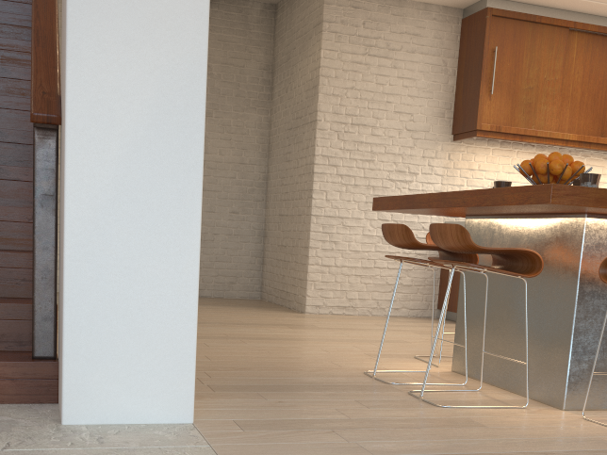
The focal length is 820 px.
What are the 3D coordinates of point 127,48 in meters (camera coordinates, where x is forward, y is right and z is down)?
(2.77, -0.56, -0.56)

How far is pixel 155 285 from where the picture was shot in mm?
2788

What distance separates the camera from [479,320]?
4.23 meters

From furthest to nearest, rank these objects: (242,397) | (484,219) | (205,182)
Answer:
(205,182) → (484,219) → (242,397)

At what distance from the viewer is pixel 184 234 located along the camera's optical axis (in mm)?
2819

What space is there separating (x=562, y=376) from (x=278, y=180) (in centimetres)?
534

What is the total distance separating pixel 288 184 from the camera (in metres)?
8.19

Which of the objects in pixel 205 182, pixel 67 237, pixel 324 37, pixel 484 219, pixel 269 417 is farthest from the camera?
pixel 205 182

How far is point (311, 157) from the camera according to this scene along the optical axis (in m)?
7.57

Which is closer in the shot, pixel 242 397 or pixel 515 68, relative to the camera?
pixel 242 397

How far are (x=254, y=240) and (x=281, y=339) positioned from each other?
11.7 ft

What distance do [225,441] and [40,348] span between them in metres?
0.90

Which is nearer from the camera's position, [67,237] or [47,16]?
[67,237]

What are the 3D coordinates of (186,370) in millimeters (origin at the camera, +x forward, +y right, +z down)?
(2819, -409, 494)

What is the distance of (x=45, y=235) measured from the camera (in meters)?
3.07

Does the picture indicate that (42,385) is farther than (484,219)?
No

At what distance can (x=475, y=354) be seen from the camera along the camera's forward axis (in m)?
4.22

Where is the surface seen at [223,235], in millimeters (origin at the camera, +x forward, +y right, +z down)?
(8818, -843, 98)

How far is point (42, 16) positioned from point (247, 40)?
5.46 metres

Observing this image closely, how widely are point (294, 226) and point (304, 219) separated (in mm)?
316

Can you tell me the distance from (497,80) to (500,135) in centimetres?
46

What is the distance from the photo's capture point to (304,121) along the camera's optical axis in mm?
7826

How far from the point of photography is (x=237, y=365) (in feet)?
13.8
